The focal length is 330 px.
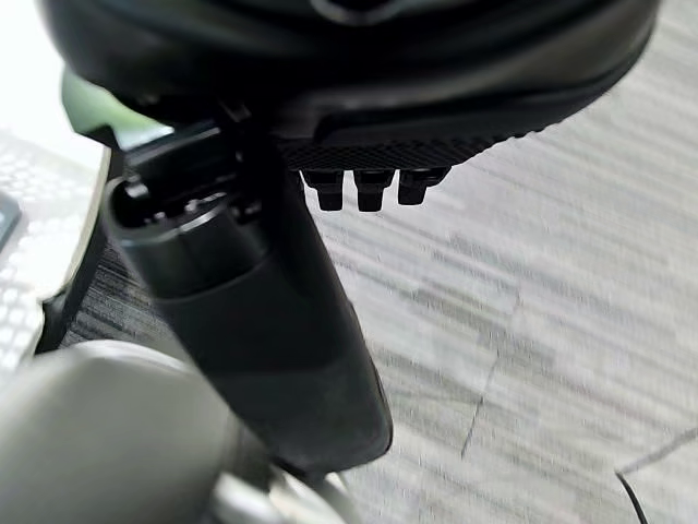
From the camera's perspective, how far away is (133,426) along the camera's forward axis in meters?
0.081

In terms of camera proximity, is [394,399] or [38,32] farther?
[394,399]

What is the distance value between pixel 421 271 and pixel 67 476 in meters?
0.604

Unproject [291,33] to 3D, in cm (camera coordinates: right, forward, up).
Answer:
(-0.7, 3.8, 2.8)

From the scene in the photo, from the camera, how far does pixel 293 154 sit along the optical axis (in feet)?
0.201

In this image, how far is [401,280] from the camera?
63.3cm

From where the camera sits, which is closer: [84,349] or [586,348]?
[84,349]

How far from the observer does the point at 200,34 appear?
0.120ft

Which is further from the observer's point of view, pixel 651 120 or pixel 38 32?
pixel 651 120

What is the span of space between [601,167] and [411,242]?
43.9 centimetres

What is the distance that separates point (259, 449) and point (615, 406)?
729mm

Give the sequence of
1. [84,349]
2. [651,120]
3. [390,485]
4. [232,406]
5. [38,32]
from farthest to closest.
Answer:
[651,120] > [390,485] > [38,32] > [84,349] > [232,406]

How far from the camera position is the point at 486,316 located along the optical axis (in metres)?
0.618

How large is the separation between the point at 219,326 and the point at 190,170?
24 millimetres

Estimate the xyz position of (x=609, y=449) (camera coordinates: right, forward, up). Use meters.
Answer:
(0.449, 0.563, -0.307)

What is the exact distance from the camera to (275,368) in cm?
6.2

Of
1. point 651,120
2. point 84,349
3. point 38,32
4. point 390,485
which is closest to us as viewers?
point 84,349

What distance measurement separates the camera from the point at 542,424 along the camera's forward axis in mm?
574

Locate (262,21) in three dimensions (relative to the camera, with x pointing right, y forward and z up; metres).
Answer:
(-0.010, 0.038, 0.029)

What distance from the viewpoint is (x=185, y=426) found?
0.275 feet

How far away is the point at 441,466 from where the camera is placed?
56.0cm

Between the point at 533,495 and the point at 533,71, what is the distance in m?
0.706

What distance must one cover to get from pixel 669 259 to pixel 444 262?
445 millimetres
